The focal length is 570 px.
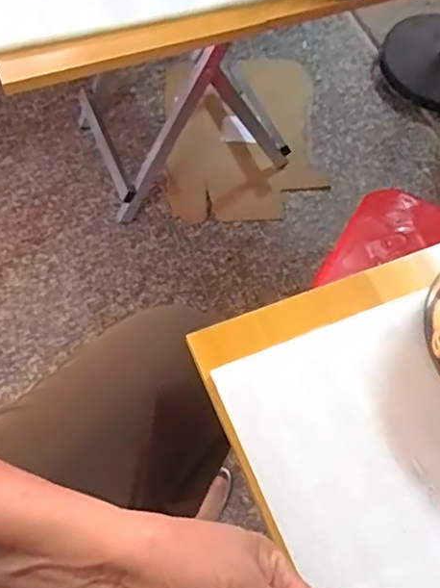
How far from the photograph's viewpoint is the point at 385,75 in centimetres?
137.6

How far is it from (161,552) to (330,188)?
41.50 inches

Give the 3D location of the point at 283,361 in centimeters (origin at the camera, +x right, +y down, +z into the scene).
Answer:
(5.1, 5.3, 44.5)

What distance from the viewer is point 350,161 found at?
1.26 metres

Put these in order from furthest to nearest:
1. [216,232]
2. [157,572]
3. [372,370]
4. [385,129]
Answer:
[385,129] > [216,232] > [372,370] > [157,572]

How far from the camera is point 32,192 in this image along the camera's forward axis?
120.9 centimetres

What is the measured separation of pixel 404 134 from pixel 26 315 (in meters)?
0.88

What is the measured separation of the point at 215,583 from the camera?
0.25 m

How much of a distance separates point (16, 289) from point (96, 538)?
2.872 feet

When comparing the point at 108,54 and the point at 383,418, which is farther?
the point at 108,54

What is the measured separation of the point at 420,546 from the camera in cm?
38.0

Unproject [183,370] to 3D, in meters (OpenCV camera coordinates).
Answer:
(-0.032, 0.070, 0.514)

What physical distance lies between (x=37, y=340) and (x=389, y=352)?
0.74 m

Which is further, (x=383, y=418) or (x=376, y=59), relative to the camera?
(x=376, y=59)

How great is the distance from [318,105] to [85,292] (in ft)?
2.32

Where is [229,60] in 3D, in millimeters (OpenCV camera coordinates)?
(23, -527, 1338)

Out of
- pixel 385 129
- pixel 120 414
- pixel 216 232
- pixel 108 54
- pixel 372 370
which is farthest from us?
pixel 385 129

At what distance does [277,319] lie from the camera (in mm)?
480

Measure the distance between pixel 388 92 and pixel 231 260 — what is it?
0.58 metres

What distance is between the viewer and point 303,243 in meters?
1.15

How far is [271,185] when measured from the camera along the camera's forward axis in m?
1.22

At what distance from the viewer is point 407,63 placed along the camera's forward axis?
4.435 ft

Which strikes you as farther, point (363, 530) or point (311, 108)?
point (311, 108)
